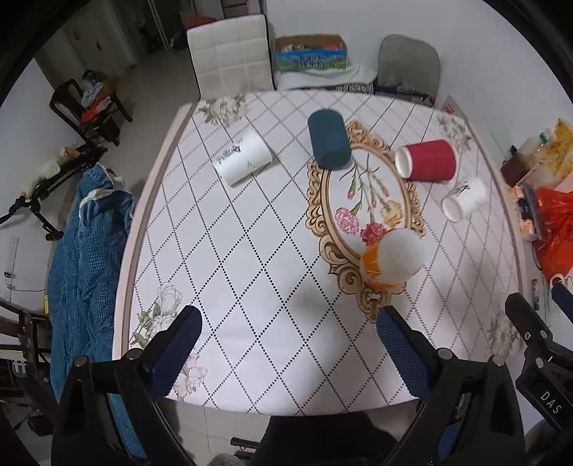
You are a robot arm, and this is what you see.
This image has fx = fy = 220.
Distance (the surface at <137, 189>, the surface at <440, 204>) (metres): 1.81
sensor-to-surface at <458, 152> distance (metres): 0.43
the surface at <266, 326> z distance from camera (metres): 0.33
